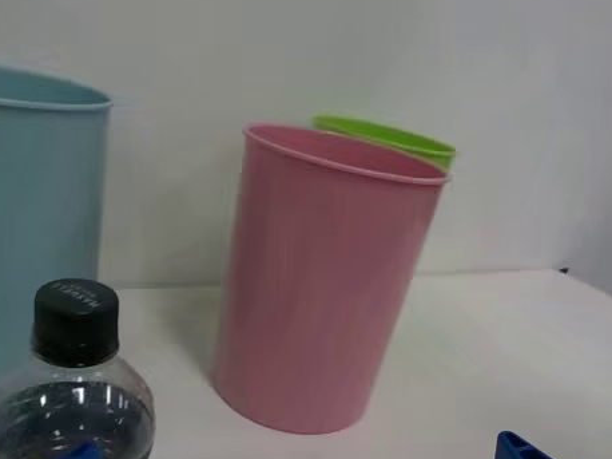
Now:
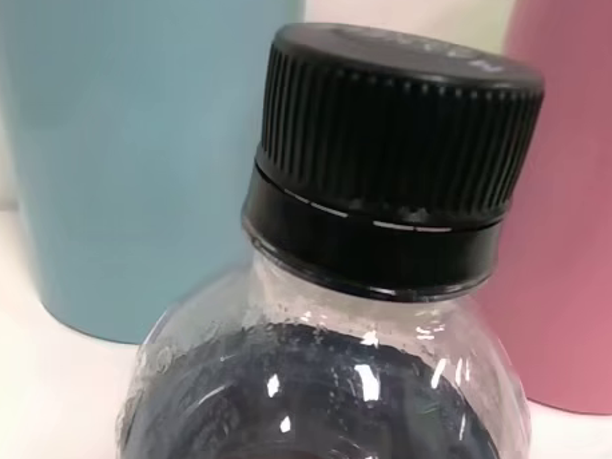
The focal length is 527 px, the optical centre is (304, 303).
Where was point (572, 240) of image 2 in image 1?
[273, 323]
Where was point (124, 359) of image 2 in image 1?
out of view
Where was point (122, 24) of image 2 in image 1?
out of view
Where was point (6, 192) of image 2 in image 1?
out of view
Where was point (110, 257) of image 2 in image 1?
out of view
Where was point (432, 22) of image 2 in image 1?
[216, 160]
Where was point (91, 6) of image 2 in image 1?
out of view
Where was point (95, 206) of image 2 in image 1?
out of view
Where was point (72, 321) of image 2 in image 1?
out of view
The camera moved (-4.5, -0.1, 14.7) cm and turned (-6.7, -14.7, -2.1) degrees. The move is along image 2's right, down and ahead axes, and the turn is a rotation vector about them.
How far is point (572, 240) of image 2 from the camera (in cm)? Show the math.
Same point in image 1: (273, 323)
Lens distortion: small
Corrected for the turn = (273, 323) rotated by (6.7, 14.7, 2.1) degrees = (410, 262)
Parallax in x = 410 - 572 = -162 px
Pixels from centre = 410 - 304 = 106 px
Depth = (focal length * move right - pixels from centre * move ahead) / parallax = (527 * (-4.5) - 106 * 14.7) / (-162) = (-2371.5 - 1558.2) / (-162) = -3929.7 / (-162) = 24.3 cm
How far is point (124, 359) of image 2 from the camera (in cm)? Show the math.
Same point in image 1: out of view, so can't triangulate
Depth by eye ~ 28.2 cm
